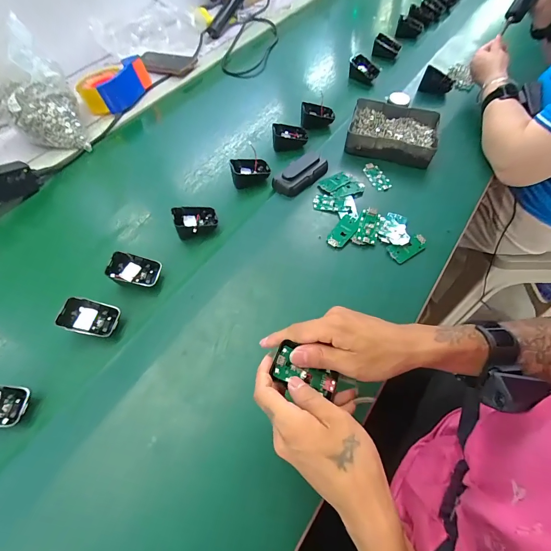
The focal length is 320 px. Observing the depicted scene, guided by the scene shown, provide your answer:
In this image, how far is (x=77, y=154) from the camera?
0.640m

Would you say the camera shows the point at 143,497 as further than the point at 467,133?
No

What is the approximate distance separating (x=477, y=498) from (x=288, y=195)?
1.534ft

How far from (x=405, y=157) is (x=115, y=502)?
661mm

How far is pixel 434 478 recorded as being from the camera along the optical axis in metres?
0.421

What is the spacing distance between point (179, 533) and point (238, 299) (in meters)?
0.267

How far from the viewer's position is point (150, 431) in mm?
369

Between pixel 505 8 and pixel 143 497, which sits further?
pixel 505 8

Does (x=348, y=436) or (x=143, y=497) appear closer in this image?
(x=348, y=436)

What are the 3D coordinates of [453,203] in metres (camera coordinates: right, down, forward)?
(0.311, -0.126, 0.556)

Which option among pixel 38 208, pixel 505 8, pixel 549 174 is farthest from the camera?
pixel 505 8

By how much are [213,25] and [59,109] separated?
0.521 m

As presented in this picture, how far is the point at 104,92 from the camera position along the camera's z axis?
0.689 metres

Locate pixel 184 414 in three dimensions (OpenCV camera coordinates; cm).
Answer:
(-10.7, 16.5, 37.6)

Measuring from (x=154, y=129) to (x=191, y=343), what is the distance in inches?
23.42

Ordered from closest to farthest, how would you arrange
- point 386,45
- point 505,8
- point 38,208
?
point 38,208
point 386,45
point 505,8

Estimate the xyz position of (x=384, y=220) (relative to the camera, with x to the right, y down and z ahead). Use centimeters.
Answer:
(17.4, -8.8, 51.1)

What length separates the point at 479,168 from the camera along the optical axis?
22.86 inches

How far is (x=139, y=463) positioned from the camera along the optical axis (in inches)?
14.04

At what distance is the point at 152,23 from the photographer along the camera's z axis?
0.858 m

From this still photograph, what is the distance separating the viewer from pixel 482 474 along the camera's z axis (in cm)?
33.9

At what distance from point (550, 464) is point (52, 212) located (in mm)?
784

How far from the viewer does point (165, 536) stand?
330 mm
